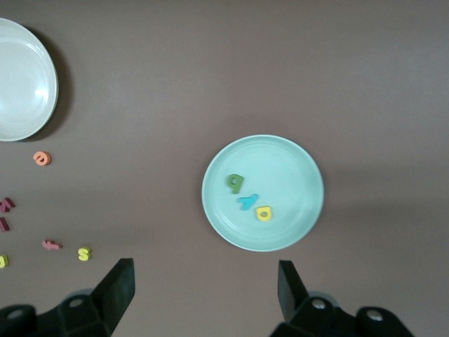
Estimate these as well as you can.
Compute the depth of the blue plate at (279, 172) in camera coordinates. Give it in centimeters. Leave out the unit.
46.1
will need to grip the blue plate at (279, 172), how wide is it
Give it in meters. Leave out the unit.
0.199
